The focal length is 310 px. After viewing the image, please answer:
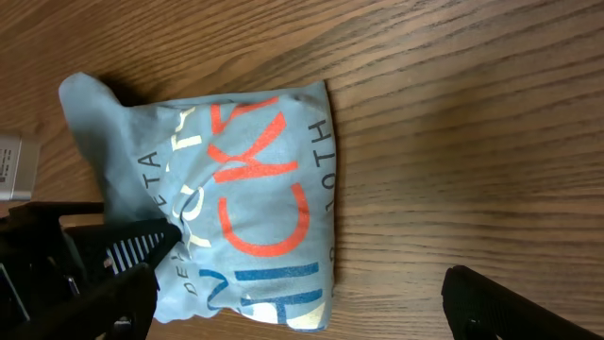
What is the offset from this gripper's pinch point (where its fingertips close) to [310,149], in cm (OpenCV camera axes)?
(0.7, -4.7, 9.7)

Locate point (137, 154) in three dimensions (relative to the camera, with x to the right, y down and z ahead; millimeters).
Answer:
(-123, -11, 232)

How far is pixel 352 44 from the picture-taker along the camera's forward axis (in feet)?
0.60

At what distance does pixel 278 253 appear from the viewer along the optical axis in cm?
20.0

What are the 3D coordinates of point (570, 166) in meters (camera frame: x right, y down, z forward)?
(0.145, -0.001, 0.162)

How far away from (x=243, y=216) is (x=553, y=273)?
191mm

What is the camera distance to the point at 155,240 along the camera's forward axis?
0.723ft

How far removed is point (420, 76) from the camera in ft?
0.58

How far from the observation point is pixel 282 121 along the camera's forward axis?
0.19 metres

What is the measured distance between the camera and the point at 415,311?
223 mm

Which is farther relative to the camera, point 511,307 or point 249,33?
point 249,33

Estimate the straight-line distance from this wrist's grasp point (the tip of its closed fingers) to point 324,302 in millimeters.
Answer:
126

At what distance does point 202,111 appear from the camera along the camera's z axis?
214 millimetres

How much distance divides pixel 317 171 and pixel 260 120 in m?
0.05

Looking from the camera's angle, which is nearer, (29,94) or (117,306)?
(117,306)

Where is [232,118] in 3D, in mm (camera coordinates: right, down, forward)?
(-44, -33, 203)

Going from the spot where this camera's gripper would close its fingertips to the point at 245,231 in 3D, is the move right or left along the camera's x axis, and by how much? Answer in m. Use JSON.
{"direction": "left", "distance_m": 0.035}

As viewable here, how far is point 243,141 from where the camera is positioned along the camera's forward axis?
7.84 inches

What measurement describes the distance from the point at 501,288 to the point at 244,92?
192 mm

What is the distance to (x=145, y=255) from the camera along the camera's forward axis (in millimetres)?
213

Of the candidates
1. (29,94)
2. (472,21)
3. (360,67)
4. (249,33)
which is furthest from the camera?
(29,94)

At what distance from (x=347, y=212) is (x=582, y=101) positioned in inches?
5.60

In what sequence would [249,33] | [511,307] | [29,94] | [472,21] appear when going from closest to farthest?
[511,307], [472,21], [249,33], [29,94]

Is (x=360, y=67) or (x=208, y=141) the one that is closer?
(x=360, y=67)

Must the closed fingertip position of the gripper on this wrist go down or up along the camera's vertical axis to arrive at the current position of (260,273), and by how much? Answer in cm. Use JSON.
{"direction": "down", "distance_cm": 3.5}

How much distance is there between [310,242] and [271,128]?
77 millimetres

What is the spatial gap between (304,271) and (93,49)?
25.9 cm
